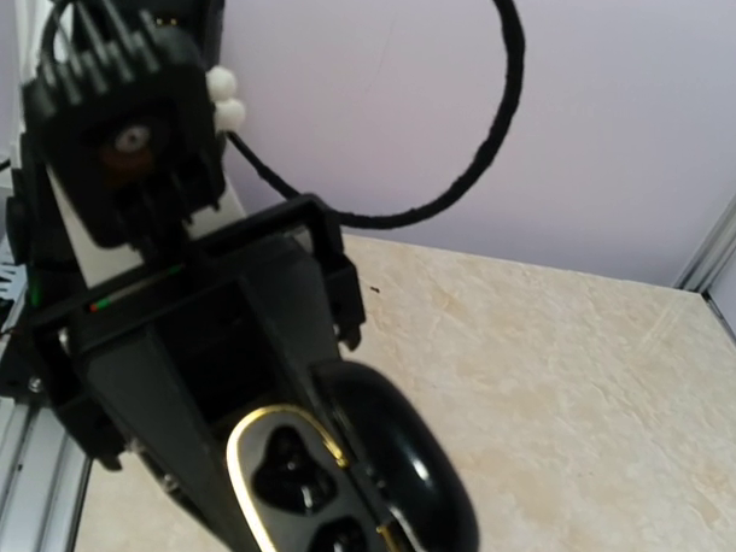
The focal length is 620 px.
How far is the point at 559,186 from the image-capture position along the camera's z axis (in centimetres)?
72.8

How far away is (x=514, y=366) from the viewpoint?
1.899 feet

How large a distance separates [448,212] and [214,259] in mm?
585

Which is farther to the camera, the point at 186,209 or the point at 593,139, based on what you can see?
the point at 593,139

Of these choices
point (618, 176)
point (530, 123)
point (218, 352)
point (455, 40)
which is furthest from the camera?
point (618, 176)

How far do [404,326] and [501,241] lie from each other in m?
0.251

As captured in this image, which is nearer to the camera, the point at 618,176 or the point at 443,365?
the point at 443,365

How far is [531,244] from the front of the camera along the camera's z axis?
0.782 metres

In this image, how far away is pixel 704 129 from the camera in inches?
27.28

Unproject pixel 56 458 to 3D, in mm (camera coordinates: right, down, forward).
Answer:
(-211, 124, 381)

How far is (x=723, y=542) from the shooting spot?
468 mm

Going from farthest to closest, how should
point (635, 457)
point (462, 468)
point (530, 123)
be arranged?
point (530, 123), point (635, 457), point (462, 468)

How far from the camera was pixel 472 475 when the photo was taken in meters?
0.467

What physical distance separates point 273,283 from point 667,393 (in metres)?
0.578

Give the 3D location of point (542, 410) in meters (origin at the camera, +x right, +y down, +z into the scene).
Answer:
(0.159, 0.123, 0.544)

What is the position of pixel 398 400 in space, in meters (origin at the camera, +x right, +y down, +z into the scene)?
(0.006, 0.023, 0.113)

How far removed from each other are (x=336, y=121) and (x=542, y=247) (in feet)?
1.072

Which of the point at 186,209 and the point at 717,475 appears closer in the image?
the point at 186,209

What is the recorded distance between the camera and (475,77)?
0.625 meters

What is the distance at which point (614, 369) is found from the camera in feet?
2.022

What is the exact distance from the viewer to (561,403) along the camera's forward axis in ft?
1.825

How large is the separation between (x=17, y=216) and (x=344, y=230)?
1.264 ft

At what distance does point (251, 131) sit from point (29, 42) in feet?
1.061
